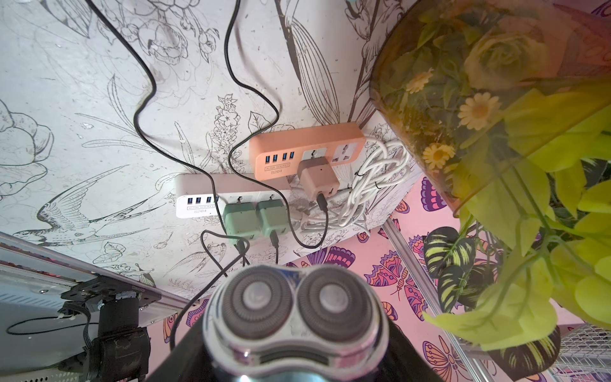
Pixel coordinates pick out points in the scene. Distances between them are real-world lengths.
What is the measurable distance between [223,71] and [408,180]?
1.757 feet

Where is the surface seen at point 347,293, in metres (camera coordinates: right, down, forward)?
(0.016, 0.031, 0.066)

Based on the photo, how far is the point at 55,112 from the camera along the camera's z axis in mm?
172

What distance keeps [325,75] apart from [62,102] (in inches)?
9.17

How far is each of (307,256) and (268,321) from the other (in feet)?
2.489

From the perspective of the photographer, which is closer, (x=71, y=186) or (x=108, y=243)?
(x=71, y=186)

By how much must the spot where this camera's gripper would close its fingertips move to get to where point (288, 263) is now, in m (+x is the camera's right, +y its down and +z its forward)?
(-0.026, 0.201, 0.663)

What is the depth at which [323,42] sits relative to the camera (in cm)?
20.8

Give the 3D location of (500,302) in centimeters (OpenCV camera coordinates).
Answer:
(11.4, 6.0, 11.9)

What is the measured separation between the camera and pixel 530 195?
0.145 meters

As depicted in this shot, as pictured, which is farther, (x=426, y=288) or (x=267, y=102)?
(x=426, y=288)

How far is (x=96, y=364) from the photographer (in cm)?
35.7

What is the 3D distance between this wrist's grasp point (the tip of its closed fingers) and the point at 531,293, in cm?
13.7

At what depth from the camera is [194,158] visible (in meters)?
0.257

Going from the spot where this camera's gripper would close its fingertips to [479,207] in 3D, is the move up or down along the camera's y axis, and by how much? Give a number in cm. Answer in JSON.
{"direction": "up", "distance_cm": 3.5}

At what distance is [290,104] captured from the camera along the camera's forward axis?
0.248 metres

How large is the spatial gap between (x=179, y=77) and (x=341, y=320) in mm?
209

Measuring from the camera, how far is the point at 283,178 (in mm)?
334

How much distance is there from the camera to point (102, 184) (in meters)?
0.237

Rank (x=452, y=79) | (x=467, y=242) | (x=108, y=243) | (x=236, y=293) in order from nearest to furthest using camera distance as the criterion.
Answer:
1. (x=236, y=293)
2. (x=452, y=79)
3. (x=467, y=242)
4. (x=108, y=243)

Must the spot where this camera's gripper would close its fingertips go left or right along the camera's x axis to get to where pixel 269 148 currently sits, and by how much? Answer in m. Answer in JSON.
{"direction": "left", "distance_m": 0.031}

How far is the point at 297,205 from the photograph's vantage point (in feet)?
1.436

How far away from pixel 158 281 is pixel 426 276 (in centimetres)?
78.9

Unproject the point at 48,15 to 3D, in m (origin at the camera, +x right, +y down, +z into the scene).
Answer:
(-0.153, -0.100, 0.133)

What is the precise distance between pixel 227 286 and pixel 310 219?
1.286 ft

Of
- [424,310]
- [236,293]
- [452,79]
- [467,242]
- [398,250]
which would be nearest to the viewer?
[236,293]

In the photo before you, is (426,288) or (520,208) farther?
(426,288)
